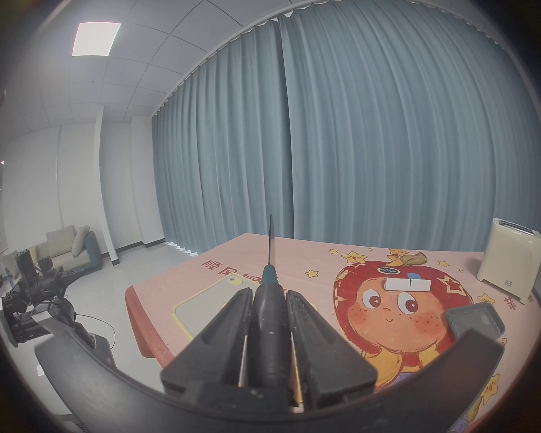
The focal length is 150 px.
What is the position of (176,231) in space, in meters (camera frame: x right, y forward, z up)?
(-1.686, 2.363, -0.273)

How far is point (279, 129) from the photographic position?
102.4 centimetres

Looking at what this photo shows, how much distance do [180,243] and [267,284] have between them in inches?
112.57

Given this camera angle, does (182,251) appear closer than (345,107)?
No

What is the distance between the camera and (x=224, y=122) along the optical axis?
129.2 cm

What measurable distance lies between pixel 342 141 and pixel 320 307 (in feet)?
3.347

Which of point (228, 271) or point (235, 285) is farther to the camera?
point (228, 271)

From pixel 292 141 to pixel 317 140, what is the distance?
0.183 metres

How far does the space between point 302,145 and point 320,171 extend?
0.767ft

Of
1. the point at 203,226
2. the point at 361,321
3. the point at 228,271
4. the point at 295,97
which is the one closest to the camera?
the point at 361,321

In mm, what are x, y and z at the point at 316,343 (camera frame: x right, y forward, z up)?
(19, 47, -52)

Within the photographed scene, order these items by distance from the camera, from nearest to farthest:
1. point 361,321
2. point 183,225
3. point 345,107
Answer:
point 361,321
point 345,107
point 183,225

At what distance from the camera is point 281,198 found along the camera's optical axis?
3.759 ft

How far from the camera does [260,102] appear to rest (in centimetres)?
104.6

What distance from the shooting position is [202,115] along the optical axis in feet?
4.785

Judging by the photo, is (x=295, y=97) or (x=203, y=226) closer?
(x=295, y=97)

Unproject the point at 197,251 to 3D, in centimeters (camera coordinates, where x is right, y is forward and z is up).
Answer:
(-111.6, 209.1, -53.9)

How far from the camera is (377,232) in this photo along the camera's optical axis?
0.861 meters

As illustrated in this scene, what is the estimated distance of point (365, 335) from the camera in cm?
17.3

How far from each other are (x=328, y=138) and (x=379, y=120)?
0.370 meters

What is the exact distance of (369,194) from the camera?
0.855 metres

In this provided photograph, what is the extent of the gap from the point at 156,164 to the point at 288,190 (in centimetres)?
277.6

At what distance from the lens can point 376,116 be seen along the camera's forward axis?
0.695 metres
